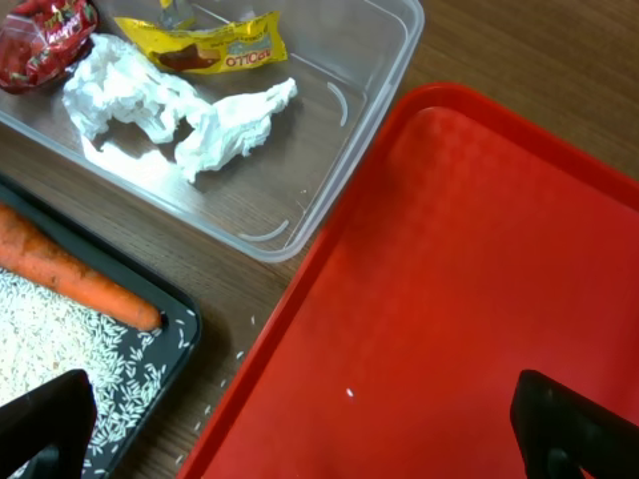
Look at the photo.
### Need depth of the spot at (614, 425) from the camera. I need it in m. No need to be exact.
Roughly 0.07 meters.

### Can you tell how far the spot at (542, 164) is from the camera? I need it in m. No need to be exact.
The depth is 0.35 meters.

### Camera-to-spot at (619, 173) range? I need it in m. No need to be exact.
Roughly 0.34 meters.

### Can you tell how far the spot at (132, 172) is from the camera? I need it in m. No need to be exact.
The camera is 0.32 meters from the spot at (132, 172).

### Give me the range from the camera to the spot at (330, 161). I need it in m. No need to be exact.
0.34 meters.

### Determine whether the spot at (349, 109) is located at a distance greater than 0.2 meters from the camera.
Yes

